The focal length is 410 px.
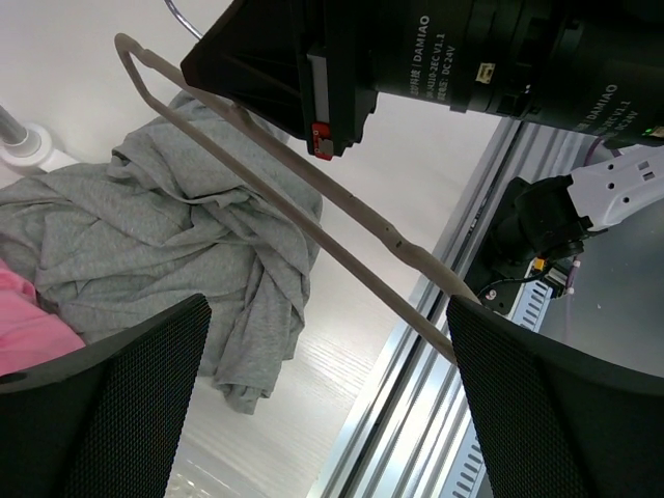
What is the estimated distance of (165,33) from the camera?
1.813 feet

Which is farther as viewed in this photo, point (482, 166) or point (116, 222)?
point (482, 166)

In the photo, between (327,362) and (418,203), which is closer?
(327,362)

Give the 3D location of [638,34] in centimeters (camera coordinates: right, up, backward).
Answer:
(8.3, 5.9, -10.9)

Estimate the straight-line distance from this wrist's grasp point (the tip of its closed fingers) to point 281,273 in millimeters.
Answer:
303

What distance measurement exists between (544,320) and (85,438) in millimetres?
567

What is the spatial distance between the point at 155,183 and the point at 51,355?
0.651 feet

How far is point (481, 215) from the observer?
1.854 ft

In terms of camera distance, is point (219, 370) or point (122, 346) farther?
point (219, 370)

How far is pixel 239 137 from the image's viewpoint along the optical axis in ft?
1.535

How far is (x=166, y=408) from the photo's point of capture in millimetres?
110

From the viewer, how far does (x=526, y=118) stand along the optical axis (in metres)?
0.139

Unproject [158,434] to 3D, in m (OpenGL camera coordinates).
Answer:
(-0.046, -0.047, -0.105)

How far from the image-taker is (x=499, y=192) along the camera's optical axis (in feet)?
1.892

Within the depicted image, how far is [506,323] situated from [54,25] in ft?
2.185

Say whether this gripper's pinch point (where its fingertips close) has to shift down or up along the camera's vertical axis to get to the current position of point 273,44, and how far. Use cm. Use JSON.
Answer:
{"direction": "up", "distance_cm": 10.5}

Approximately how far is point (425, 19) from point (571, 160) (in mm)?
607

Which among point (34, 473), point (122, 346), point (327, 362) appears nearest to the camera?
point (34, 473)

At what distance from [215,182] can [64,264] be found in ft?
0.575

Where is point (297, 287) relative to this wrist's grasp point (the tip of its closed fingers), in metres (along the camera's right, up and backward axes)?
(-0.038, -0.020, -0.301)

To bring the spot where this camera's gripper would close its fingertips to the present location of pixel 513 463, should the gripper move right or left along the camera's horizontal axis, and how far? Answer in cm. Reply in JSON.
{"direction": "right", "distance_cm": 4.5}

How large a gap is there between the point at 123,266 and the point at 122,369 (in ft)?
1.272

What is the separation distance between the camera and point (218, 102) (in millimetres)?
222

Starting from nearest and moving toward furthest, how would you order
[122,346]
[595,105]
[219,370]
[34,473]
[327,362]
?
[34,473], [122,346], [595,105], [219,370], [327,362]

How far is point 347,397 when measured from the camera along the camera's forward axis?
46.2 centimetres

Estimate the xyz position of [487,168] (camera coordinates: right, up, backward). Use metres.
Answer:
(0.225, 0.124, -0.591)

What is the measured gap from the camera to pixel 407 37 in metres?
0.128
